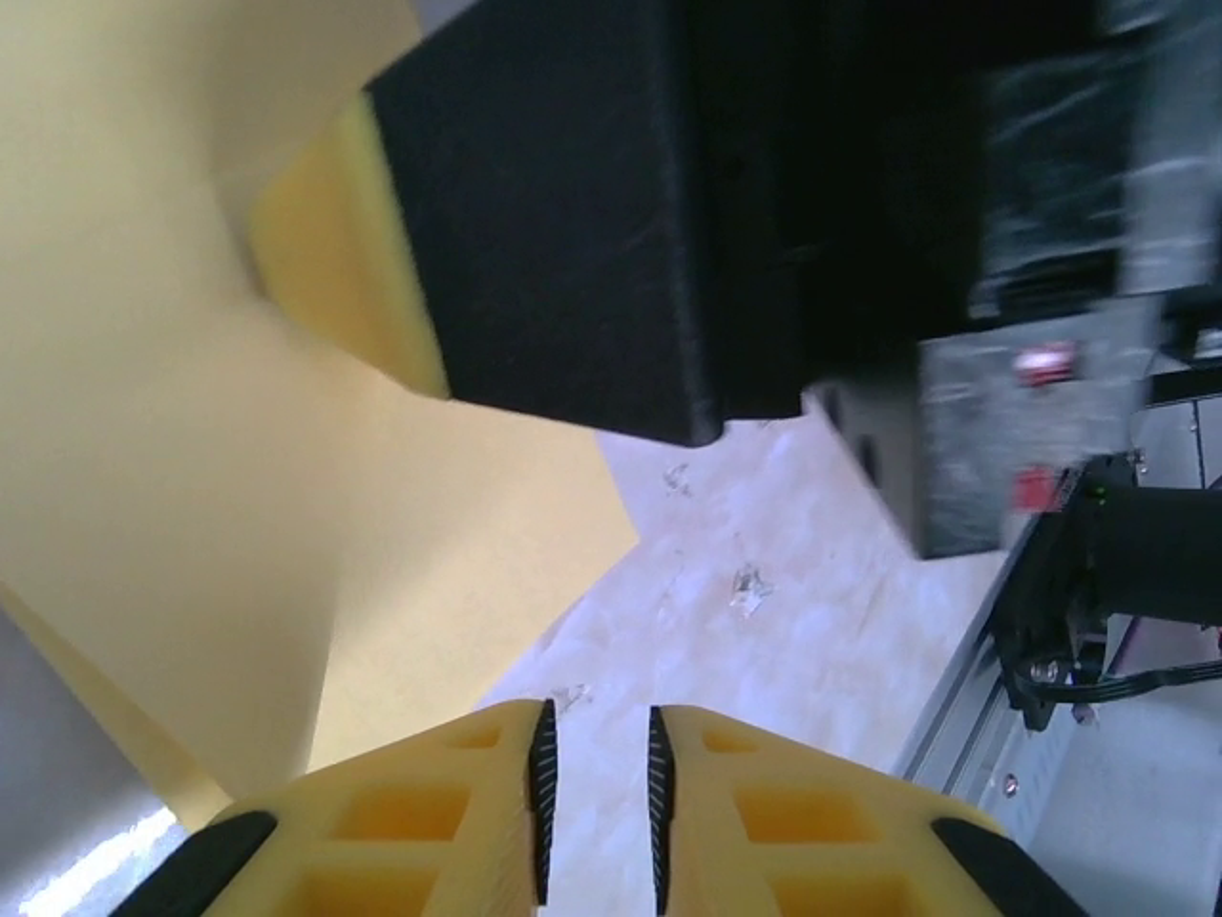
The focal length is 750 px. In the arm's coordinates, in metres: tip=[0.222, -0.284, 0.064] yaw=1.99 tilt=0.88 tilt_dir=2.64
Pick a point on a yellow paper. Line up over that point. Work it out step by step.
Yellow paper: at (302, 554)
Where the gripper would land: (400, 667)
Gap right in the image ≈ -0.017 m
Gap up in the image ≈ 0.021 m
Image right, in the arm's axes = (cos(yaw), sin(yaw)) = (cos(1.99), sin(1.99)) = (-0.407, 0.913)
Image up, in the arm's axes = (-sin(yaw), cos(yaw)) = (-0.913, -0.407)
Move = gap right × image right + gap up × image up = -0.017 × (-0.407, 0.913) + 0.021 × (-0.913, -0.407) = (-0.012, -0.024) m
Goal = tip + move = (0.222, -0.284) + (-0.012, -0.024) = (0.210, -0.308) m
Length of the move = √((-0.012)² + (-0.024)²) = 0.027 m
Lined up before the move (within 0.02 m)? 0.027 ≥ 0.02, so no
